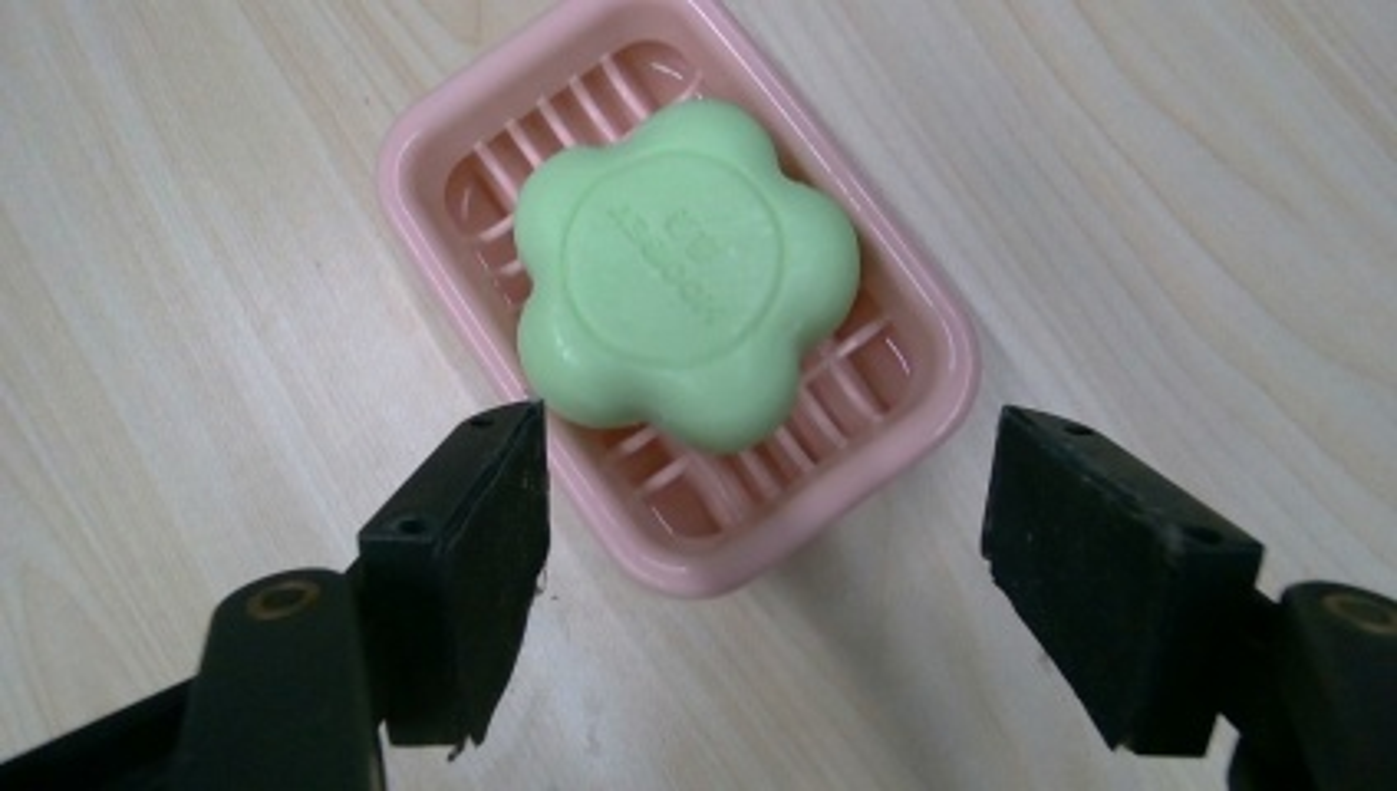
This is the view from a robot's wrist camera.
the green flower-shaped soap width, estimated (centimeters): 5.9
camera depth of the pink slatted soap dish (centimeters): 14.2
